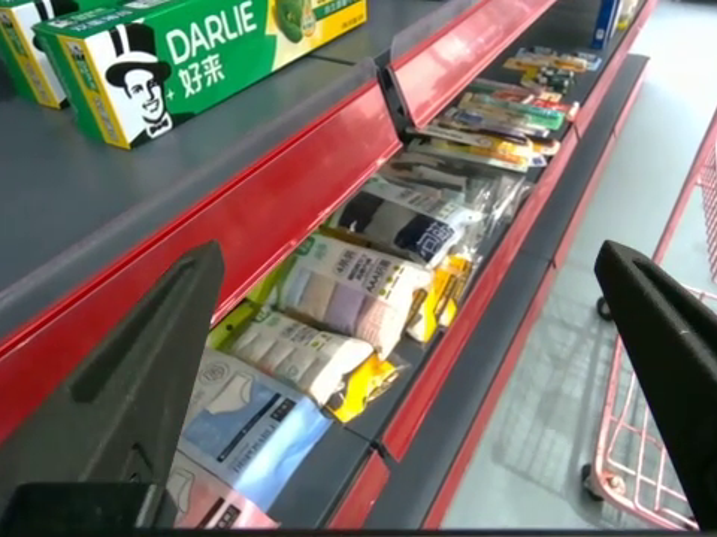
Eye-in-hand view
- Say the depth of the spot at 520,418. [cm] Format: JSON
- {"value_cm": 115.4}
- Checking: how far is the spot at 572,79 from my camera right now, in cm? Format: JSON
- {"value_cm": 124.4}
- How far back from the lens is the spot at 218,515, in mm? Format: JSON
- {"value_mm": 489}
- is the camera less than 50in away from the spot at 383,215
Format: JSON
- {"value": true}
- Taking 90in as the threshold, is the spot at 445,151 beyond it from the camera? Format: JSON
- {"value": false}
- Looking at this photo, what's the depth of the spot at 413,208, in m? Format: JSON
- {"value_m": 0.715}
